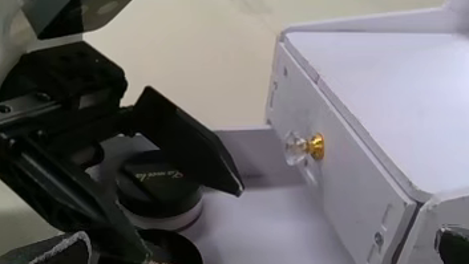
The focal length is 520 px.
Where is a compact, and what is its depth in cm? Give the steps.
Location: (157, 197)
Endpoints: (120, 165), (190, 225)
Apparent size = sqrt((190 - 120)^2 + (225 - 165)^2) = 92 px
Physical size: about 5.5 cm
Distance from the camera = focal length * physical size / apparent size = 520 * 5.5 / 92 = 31.1 cm
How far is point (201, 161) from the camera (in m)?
0.276
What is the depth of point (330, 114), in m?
0.250
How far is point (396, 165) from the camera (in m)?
0.204
